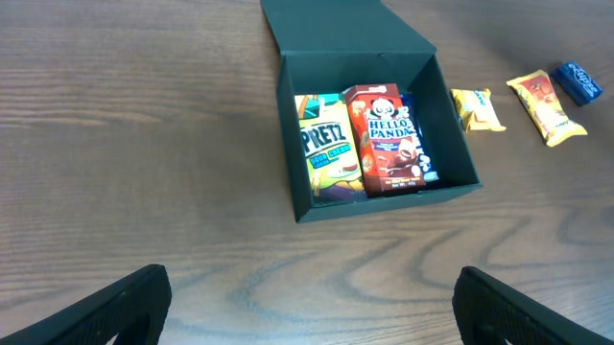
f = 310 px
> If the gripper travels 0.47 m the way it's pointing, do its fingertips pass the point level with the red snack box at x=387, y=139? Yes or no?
Yes
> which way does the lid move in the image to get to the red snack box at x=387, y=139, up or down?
Down
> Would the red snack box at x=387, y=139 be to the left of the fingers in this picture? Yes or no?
No
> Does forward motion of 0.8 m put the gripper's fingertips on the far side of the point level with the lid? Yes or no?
Yes
